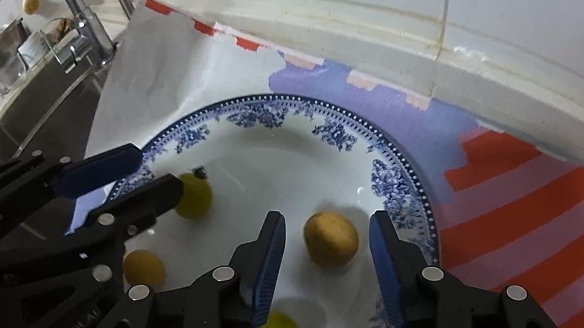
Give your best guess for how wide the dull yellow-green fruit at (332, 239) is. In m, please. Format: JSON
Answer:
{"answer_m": 0.023}
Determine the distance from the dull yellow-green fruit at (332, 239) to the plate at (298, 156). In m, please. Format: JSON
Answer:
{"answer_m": 0.071}
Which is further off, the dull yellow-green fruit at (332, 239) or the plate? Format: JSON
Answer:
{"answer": "plate"}
